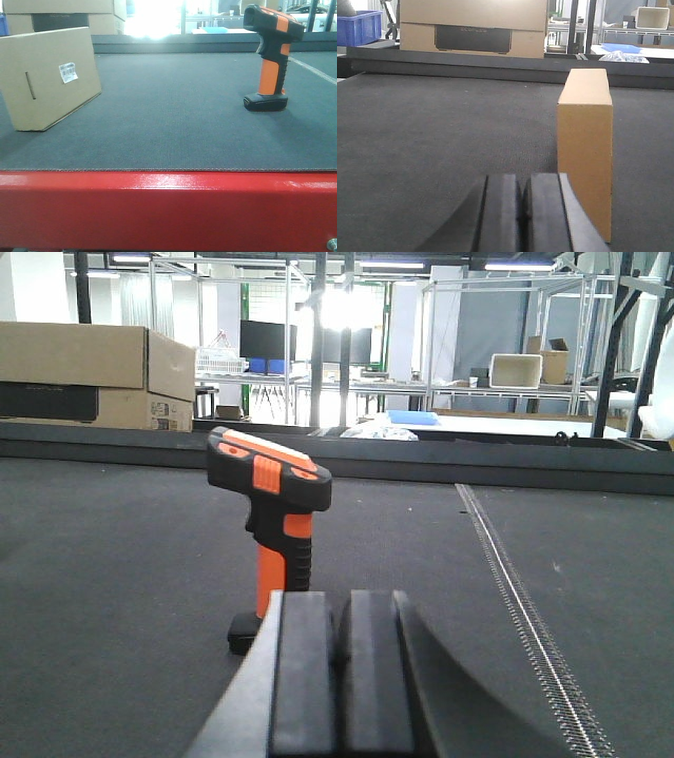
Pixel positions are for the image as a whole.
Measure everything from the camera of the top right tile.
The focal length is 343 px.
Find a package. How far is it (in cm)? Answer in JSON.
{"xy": [584, 142], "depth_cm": 33.6}
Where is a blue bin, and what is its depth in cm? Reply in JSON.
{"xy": [344, 25], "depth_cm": 171.7}
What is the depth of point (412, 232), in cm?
37.1
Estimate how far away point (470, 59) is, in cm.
110.1
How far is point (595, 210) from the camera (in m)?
0.360
